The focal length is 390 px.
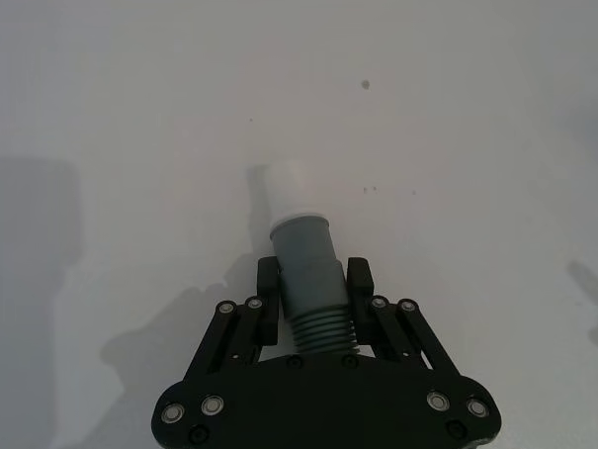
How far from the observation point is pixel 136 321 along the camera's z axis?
162 mm

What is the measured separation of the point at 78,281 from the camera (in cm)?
16.2

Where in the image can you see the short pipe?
(310,276)

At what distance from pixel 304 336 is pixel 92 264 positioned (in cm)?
9.5

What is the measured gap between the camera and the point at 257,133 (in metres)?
0.206

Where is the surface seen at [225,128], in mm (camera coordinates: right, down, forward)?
(-38, -50, 203)

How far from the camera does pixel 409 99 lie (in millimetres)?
238

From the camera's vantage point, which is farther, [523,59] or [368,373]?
[523,59]

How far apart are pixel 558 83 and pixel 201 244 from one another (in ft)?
0.902

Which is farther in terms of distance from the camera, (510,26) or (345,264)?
(510,26)

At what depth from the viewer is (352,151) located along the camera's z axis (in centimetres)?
21.4

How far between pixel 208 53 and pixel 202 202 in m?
0.090

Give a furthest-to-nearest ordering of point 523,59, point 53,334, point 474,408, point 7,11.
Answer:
point 523,59, point 7,11, point 53,334, point 474,408

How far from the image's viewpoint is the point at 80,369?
0.151 meters

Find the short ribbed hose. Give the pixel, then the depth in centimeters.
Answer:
(314,320), 15.5 centimeters

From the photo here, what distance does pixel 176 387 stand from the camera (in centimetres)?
10.7

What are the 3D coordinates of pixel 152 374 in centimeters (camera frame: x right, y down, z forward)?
(-6.0, 6.1, 15.7)

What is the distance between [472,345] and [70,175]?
20.8cm

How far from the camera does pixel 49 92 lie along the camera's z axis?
0.617 feet
